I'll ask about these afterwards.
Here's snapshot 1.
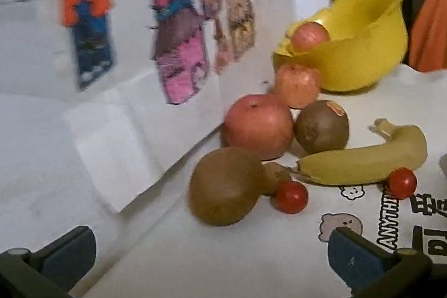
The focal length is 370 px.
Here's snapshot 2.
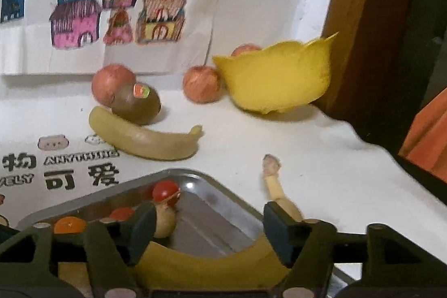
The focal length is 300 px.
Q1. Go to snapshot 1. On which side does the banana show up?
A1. right

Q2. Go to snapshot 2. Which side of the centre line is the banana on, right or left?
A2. left

